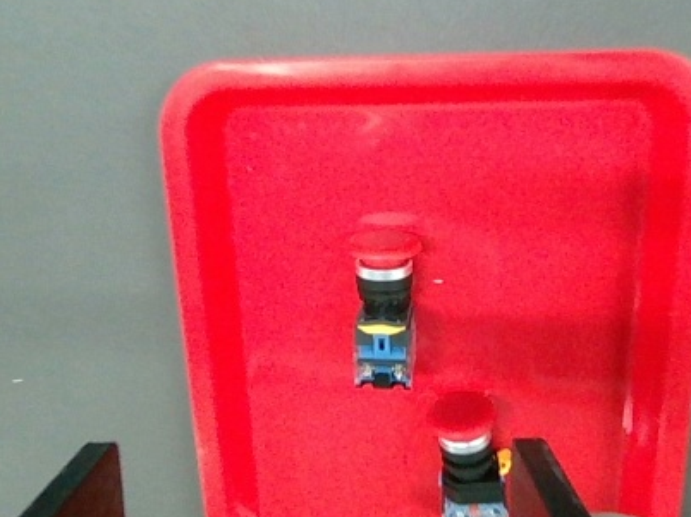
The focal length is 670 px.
The forward offset of the red-capped button at (461, 418) from the gripper's fingertips along the approach axis is 19.4 cm.
The forward offset of the red tray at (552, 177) from the gripper's fingertips along the approach axis is 17.8 cm.
To center on the red tray, the arm must translate right.
